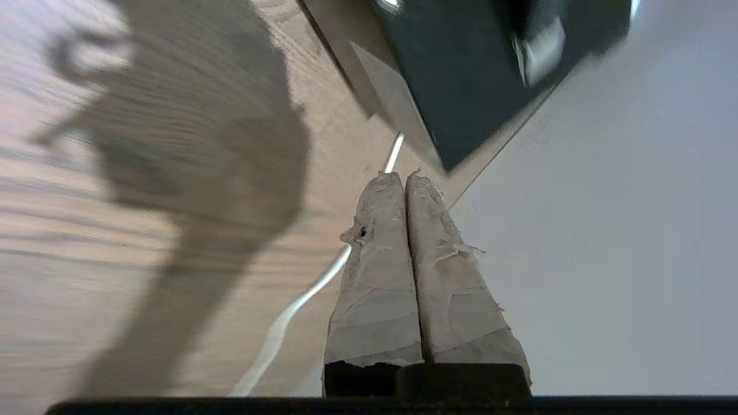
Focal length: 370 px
How far is the point at (291, 232) from me, looking through this camera?
[A] 19.8 centimeters
[B] 43.1 centimeters
B
What's the camera-distance offset of the point at (468, 197) beyond the point at (100, 22)?
[A] 18.0 centimeters
[B] 64.6 centimeters
[C] 122.4 centimeters
[D] 34.1 centimeters
D
please estimate depth for the point at (257, 117)
[A] 111.6 centimeters
[B] 60.4 centimeters
[C] 32.7 centimeters
[D] 206.3 centimeters
C
quick check: the point at (81, 49) or the point at (596, 200) closer to cam?
[A] the point at (596, 200)
[B] the point at (81, 49)
B
Estimate the distance from the camera to the point at (228, 338).
[A] 214.8 centimeters
[B] 48.1 centimeters
[C] 101.6 centimeters
B
Now find how far the point at (257, 117) is from the point at (468, 197).
[A] 35.7 centimeters
[B] 67.8 centimeters
[C] 18.8 centimeters
[D] 9.9 centimeters
A
Checking: how far is the point at (81, 49) from the point at (291, 232)?
[A] 14.8 centimeters
[B] 8.7 centimeters
[C] 25.3 centimeters
C
